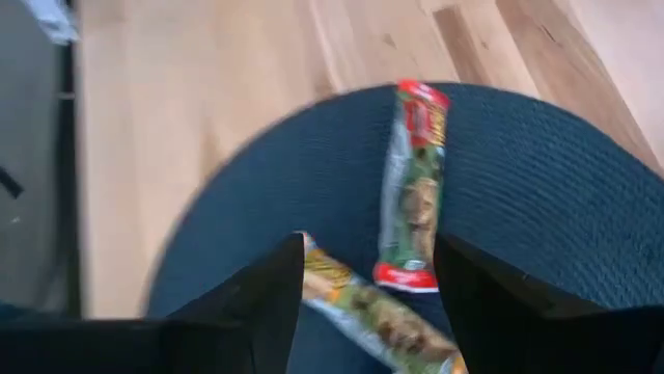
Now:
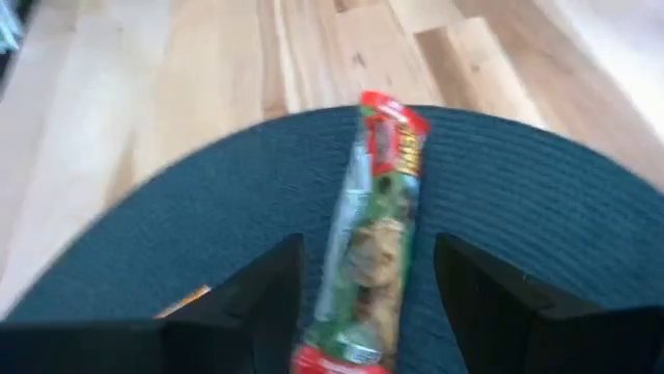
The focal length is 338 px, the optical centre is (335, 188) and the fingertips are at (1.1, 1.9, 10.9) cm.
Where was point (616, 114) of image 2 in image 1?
[595, 82]
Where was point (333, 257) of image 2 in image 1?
[391, 205]
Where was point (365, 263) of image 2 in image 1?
[412, 209]
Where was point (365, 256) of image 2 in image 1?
[412, 204]
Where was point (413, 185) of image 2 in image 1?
[442, 153]
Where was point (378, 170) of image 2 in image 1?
[415, 143]
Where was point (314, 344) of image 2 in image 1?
[385, 262]
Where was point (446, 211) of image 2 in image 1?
[465, 166]
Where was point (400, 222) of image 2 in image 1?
[435, 181]
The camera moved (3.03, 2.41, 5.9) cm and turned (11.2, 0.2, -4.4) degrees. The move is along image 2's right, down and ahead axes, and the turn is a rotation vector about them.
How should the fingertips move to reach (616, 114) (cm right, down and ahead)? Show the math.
Same point in image 1: (595, 82)
Lens distortion: small
Corrected for the turn = (595, 82) rotated by (-11.2, -0.2, 4.4) degrees = (589, 170)
Disparity in y = 170 − 114 = 56 px
Pixels from centre = 170 − 188 = -18 px
Depth = (focal length × move down − pixels from centre × move ahead) ÷ disparity = (338 × 2.41 − (-18) × 5.9) ÷ 56 = (814.58 − (-106.2)) ÷ 56 = 920.78 ÷ 56 = 16.4 cm
Right of the camera ≈ 13.9 cm
Down from the camera ≈ -3.6 cm
Offset = (right, down, depth) − fingertips = (13.9, -3.6, 16.4) − (1.1, 1.9, 10.9) = (12.8, -5.5, 5.5) cm
Is that point where the fingertips would close? no
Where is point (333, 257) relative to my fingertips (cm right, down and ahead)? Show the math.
Same point in image 1: (391, 205)
Lens distortion: small
Corrected for the turn = (391, 205) rotated by (-11.2, -0.2, 4.4) degrees = (387, 277)
Disparity in x = 387 − 333 = 54 px
Pixels from centre = 387 − 335 = 52 px
Depth = (focal length × move right − pixels from centre × move ahead) ÷ disparity = (338 × 3.03 − 52 × 5.9) ÷ 54 = (1024.14 − 306.8) ÷ 54 = 717.34 ÷ 54 = 13.3 cm
Right of the camera = (x − centre x) × depth ÷ focal length = (333 − 335) × 13.3 ÷ 338 = -0.1 cm
Down from the camera = (y − centre y) × depth ÷ focal length = (257 − 188) × 13.3 ÷ 338 = 2.7 cm
Offset = (right, down, depth) − fingertips = (-0.1, 2.7, 13.3) − (1.1, 1.9, 10.9) = (-1.2, 0.8, 2.4) cm
Is that point where the fingertips would close? no
